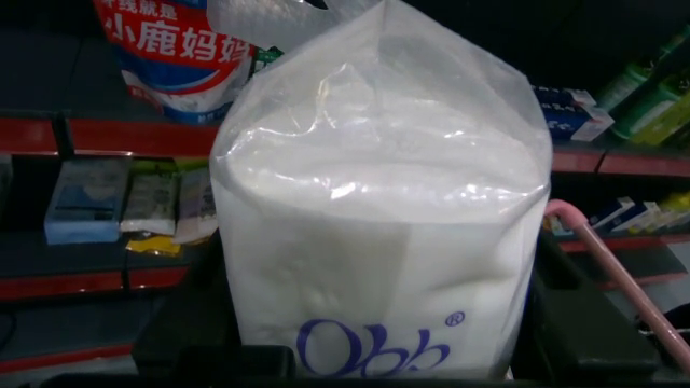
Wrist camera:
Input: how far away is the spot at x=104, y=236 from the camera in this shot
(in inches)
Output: about 26.5 in
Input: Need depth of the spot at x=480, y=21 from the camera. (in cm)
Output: about 68.4 cm
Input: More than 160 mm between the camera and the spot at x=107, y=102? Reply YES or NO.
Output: YES
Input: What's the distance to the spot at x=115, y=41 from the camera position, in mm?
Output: about 337 mm
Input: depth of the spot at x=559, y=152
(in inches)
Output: about 23.9 in
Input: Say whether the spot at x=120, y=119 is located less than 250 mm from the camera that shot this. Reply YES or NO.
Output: NO
